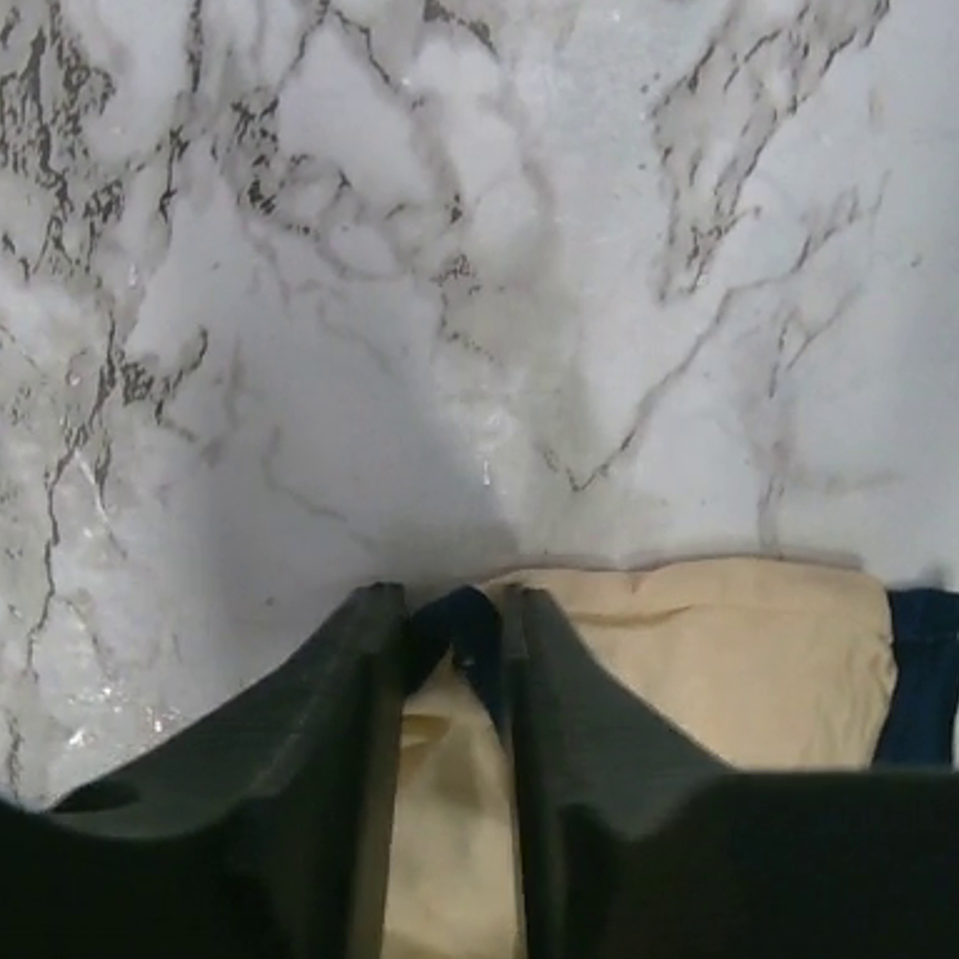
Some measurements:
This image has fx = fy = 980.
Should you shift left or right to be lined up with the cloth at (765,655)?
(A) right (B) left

(A)

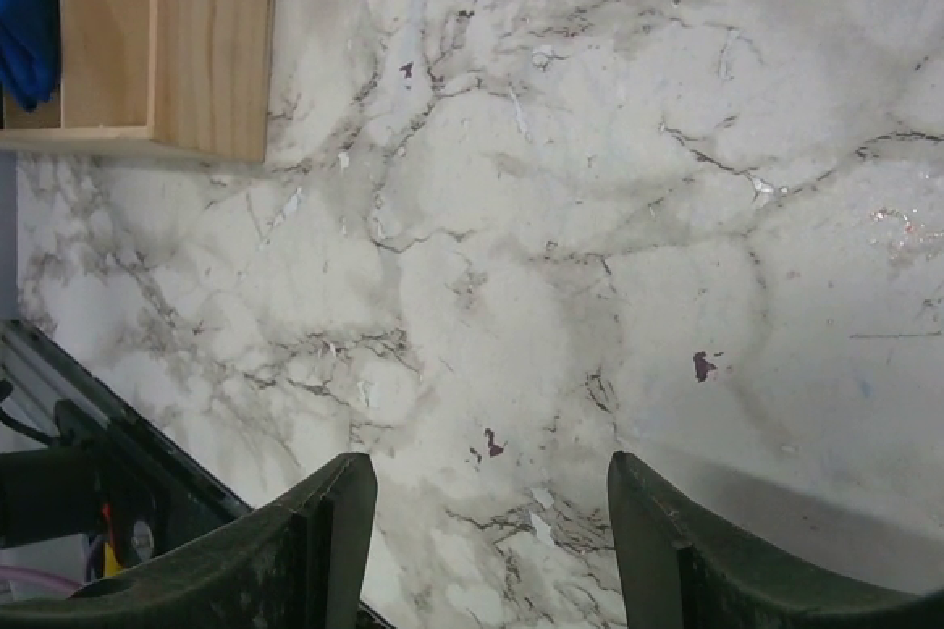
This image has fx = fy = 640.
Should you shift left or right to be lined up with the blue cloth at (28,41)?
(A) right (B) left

(B)

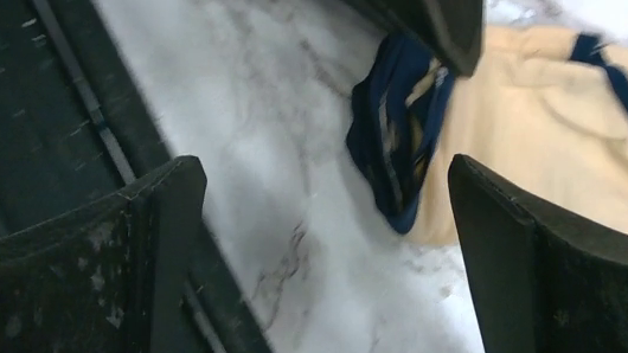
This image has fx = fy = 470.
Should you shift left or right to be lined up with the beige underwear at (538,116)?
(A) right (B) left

(A)

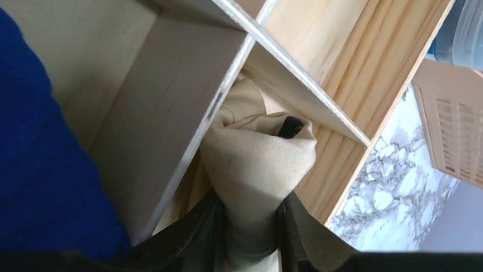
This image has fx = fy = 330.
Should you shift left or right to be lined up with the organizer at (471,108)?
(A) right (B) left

(A)

